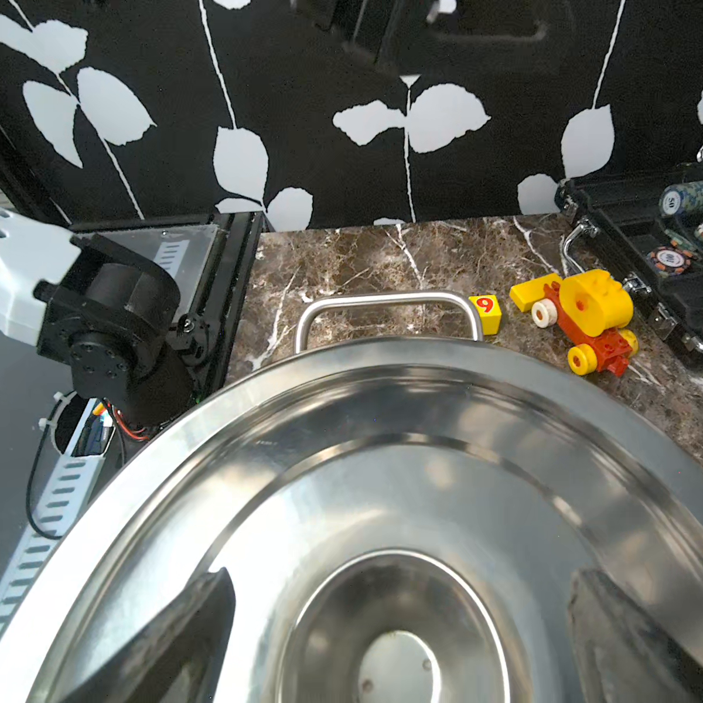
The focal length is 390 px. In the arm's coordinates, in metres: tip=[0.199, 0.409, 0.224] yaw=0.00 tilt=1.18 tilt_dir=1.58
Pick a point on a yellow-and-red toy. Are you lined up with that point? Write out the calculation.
Yellow-and-red toy: at (586, 303)
Spot straight below the gripper: (403, 676)
Offset right in the image: about 0.170 m
Offset up in the image: about 0.254 m
Image right, in the arm's axes = (cos(yaw), sin(yaw)) = (cos(0.00), sin(0.00)) = (1.000, 0.000)
Image up, in the arm's axes = (-sin(yaw), cos(yaw)) = (0.000, 1.000)
Move = offset right * image right + offset up * image up = 0.170 * (1.000, 0.000) + 0.254 * (0.000, 1.000) = (0.170, 0.254) m
Goal = tip + move = (0.199, 0.409) + (0.170, 0.254) = (0.369, 0.663) m
Distance to move = sqrt(0.170^2 + 0.254^2) = 0.306 m
Lined up (within 0.02 m)? 0.306 >= 0.02, so no
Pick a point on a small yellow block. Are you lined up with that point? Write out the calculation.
Small yellow block: at (527, 291)
Spot straight below the gripper: (403, 676)
Offset right in the image: about 0.139 m
Offset up in the image: about 0.317 m
Image right, in the arm's axes = (cos(yaw), sin(yaw)) = (cos(0.00), sin(0.00)) = (1.000, 0.000)
Image up, in the arm's axes = (-sin(yaw), cos(yaw)) = (0.000, 1.000)
Move = offset right * image right + offset up * image up = 0.139 * (1.000, 0.000) + 0.317 * (0.000, 1.000) = (0.139, 0.317) m
Goal = tip + move = (0.199, 0.409) + (0.139, 0.317) = (0.338, 0.726) m
Distance to move = sqrt(0.139^2 + 0.317^2) = 0.346 m
Lined up (within 0.02 m)? 0.346 >= 0.02, so no
